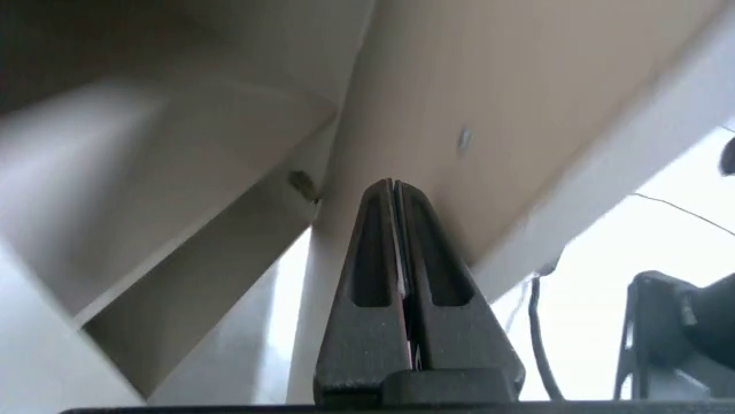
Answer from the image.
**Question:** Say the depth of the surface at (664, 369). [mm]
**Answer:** That's 388 mm.

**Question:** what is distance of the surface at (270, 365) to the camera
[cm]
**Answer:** Around 67.6 cm.

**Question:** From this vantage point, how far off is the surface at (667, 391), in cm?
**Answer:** Somewhere near 37.7 cm.

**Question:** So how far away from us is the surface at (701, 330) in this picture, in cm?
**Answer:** I'd estimate 38.8 cm.

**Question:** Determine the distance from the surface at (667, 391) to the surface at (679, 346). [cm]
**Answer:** I'd say 5.1 cm.

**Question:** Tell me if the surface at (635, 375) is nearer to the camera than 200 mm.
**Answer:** no

